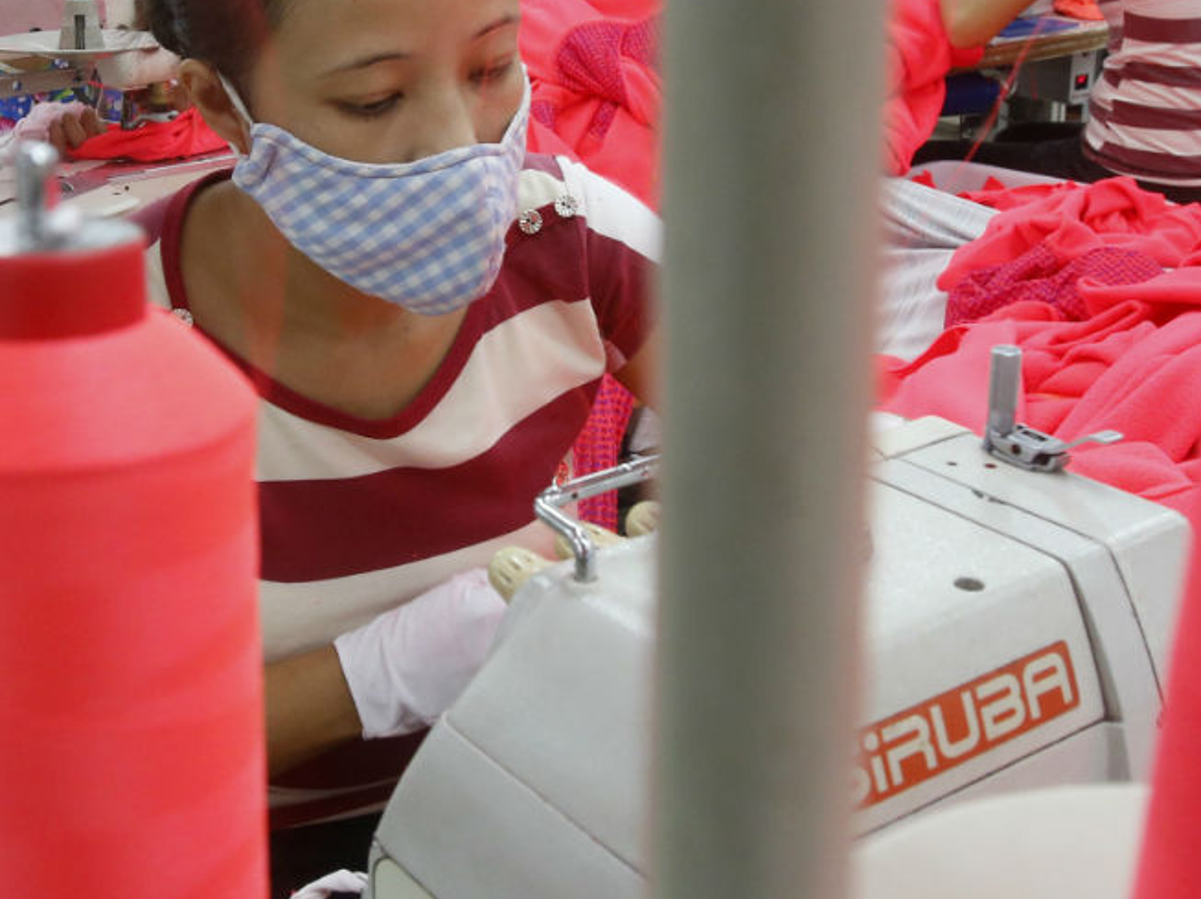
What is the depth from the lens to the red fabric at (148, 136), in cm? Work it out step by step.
Edge pixels: (70, 156), (210, 128)
Actual size across the view ≈ 23.7 cm
Size in the image = √((210 - 70)² + (156 - 128)²) = 143 px
Focal length ≈ 1820 px
Distance = focal length × actual size / size in the image = 1820 × 23.7 / 143 = 301.6 cm
